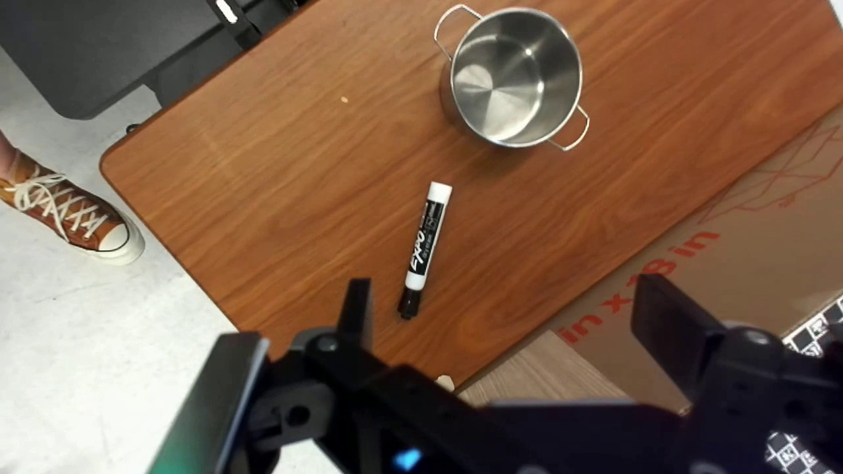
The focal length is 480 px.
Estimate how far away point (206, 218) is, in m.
0.389
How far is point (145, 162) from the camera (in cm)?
37.8
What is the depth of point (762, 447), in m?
0.073
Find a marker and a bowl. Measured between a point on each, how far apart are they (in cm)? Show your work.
Marker: at (426, 237), depth ~ 40.1 cm
Bowl: at (513, 79), depth ~ 39.3 cm
Offset in the image plane ~ 14.7 cm
Depth offset = 40.1 - 39.3 = 0.8 cm
Straight-line distance = sqrt(offset in the image plane**2 + depth offset**2) = sqrt(14.7**2 + 0.8**2) = 14.7 cm
